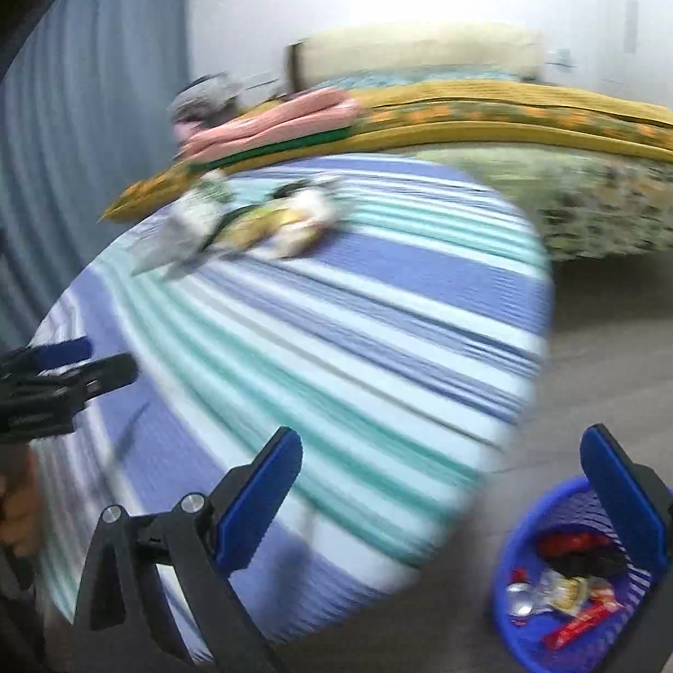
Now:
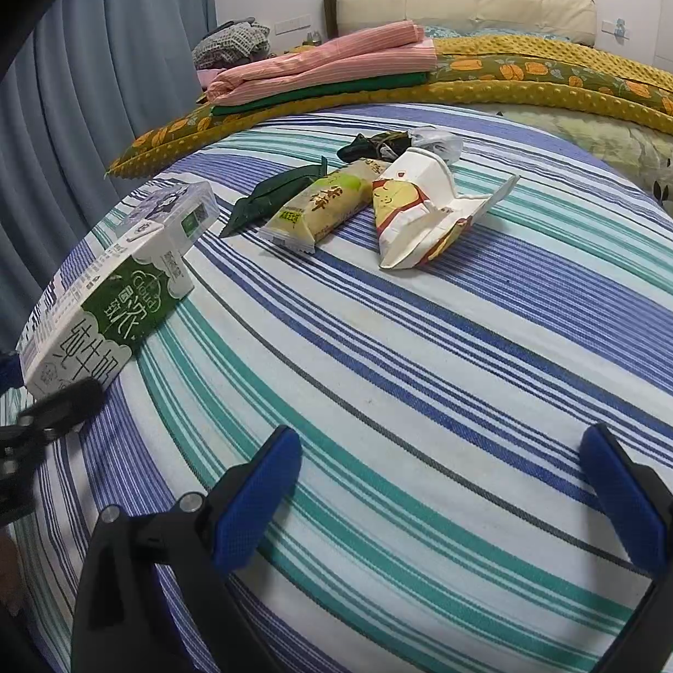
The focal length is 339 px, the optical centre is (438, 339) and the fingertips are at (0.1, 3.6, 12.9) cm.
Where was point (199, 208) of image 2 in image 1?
[178, 239]
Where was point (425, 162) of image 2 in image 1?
[310, 195]
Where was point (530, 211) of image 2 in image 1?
[380, 217]
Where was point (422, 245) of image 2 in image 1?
[295, 244]
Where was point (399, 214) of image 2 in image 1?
[285, 227]
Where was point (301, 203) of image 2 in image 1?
[233, 227]
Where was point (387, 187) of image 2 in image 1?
[283, 213]
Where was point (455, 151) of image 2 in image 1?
[339, 187]
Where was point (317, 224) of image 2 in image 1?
[243, 238]
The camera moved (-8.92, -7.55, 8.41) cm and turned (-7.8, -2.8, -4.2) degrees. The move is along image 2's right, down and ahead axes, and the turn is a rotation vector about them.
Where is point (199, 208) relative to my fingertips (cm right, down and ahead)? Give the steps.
Same point in image 1: (178, 239)
Lens distortion: too large to triangulate
Estimated depth ≈ 19.1 cm
Right of the camera ≈ -17.7 cm
Down from the camera ≈ -9.7 cm
From the fingertips = (right, down, depth) − fingertips = (-17.7, -9.7, 19.1) − (0.1, 3.6, 12.9) = (-17.8, -13.3, 6.2) cm
Would the fingertips close on that exact spot? no
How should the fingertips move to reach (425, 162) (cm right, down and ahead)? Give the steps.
Same point in image 1: (310, 195)
Lens distortion: too large to triangulate
Estimated depth ≈ 18.0 cm
Right of the camera ≈ -0.7 cm
Down from the camera ≈ -10.4 cm
From the fingertips = (right, down, depth) − fingertips = (-0.7, -10.4, 18.0) − (0.1, 3.6, 12.9) = (-0.8, -14.0, 5.1) cm
Would the fingertips close on that exact spot? no
